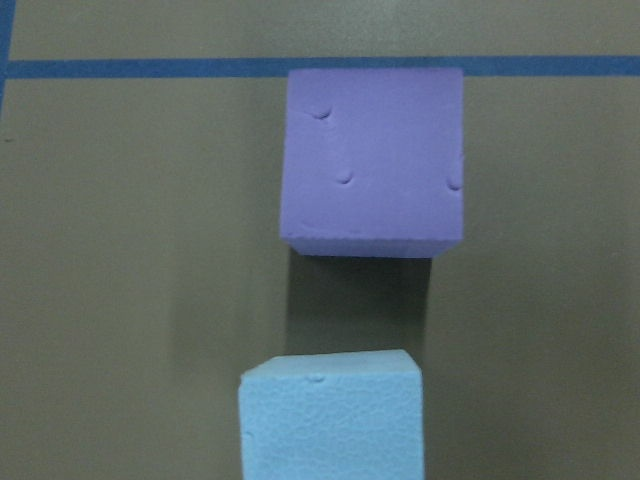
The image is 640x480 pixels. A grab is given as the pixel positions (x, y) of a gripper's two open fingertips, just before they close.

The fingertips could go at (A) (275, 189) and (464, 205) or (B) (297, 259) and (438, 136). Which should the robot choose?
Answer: A

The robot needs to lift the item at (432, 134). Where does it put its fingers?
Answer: [[267, 173], [473, 175]]

